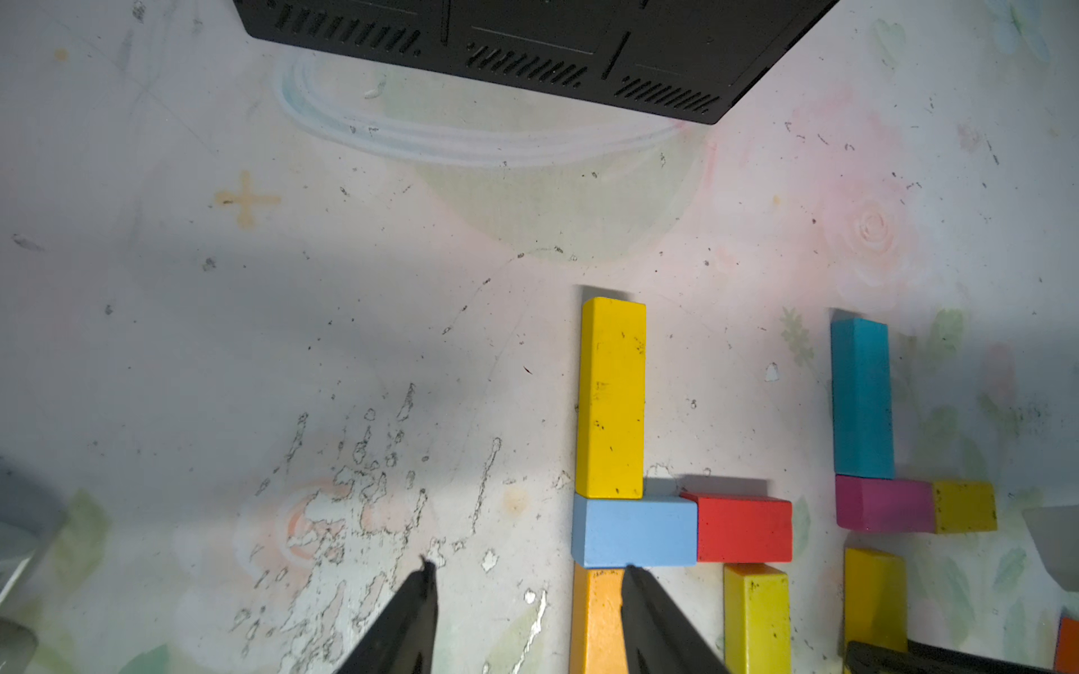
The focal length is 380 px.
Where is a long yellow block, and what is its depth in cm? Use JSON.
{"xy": [610, 397], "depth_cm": 18.1}
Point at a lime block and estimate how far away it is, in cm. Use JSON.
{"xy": [757, 619], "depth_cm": 19.0}
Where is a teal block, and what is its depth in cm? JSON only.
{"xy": [862, 397], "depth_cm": 22.6}
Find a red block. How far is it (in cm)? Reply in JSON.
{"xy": [743, 530], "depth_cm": 19.4}
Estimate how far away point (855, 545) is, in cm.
23.2
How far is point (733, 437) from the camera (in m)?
0.21
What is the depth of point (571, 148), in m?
0.21
